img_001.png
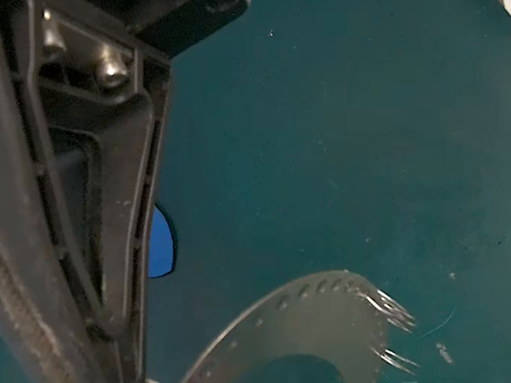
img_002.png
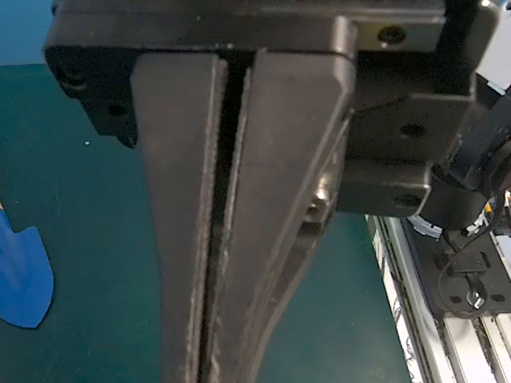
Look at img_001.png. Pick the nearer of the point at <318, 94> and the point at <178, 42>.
point at <178, 42>
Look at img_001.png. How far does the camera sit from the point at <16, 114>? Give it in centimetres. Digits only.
7.3
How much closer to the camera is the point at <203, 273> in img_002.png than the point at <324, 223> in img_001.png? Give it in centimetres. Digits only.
26.1
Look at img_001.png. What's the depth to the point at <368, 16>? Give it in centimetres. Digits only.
39.4
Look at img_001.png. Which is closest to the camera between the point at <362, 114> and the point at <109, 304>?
point at <109, 304>
